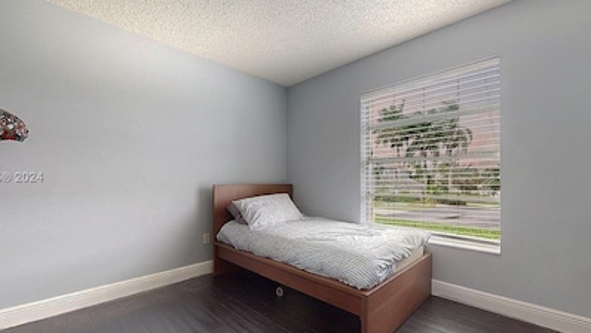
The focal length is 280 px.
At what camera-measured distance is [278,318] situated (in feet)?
6.78

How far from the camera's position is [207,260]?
10.3ft

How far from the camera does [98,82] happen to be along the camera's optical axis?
2606mm

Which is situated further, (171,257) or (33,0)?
(171,257)

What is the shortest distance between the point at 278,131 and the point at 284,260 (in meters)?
2.11

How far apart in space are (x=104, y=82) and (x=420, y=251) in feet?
10.1

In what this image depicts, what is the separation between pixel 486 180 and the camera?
2100mm

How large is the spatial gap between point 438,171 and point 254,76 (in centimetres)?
248

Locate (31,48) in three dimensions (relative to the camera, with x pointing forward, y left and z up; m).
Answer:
(2.36, 1.88, 0.85)

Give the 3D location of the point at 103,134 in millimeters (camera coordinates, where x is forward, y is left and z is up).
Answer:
(2603, 1575, 252)

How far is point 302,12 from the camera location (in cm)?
229

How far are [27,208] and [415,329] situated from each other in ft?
9.59

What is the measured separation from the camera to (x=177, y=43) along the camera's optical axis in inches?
116

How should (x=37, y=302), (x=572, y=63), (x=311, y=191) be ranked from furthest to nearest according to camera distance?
(x=311, y=191), (x=37, y=302), (x=572, y=63)

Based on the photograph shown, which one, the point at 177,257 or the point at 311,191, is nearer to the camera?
the point at 177,257

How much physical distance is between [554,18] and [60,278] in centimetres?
412

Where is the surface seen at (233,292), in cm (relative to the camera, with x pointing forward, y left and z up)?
(261, 52, -118)

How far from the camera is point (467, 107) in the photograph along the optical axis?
2242 millimetres

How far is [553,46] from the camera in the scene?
69.6 inches

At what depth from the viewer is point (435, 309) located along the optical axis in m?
2.03

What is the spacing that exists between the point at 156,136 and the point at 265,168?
4.26ft

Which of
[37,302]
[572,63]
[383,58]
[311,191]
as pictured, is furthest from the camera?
[311,191]

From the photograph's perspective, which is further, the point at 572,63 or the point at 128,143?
the point at 128,143
